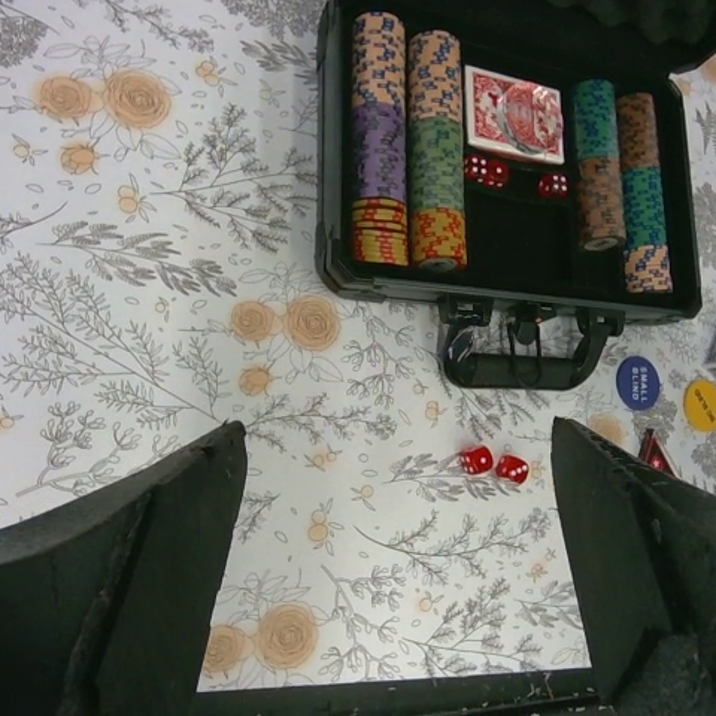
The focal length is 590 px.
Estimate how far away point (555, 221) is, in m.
0.487
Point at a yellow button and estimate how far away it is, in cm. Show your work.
Pixel: (701, 399)
Edges: (703, 379), (703, 430)
Size in the image = 430 - 379 = 51 px
Actual size ≈ 4.7 cm
Distance = focal length * actual size / size in the image = 590 * 4.7 / 51 = 54.4 cm
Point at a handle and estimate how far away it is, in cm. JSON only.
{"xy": [470, 369], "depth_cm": 42.2}
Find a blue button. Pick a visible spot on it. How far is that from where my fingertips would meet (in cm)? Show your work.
Where the fingertips would meet: pixel (396, 437), depth ≈ 14.9 cm
Blue button: pixel (639, 381), depth ≈ 51.0 cm
Forward = object depth - fingertip depth = 51.0 - 14.9 = 36.1 cm
Right of the fingertips ≈ 20.7 cm
Down from the fingertips ≈ -0.1 cm
Total distance = sqrt(forward^2 + right^2 + down^2) = sqrt(36.1^2 + 20.7^2 + (-0.1)^2) = 41.6 cm
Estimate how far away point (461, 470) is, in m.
0.431
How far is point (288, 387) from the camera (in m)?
0.388
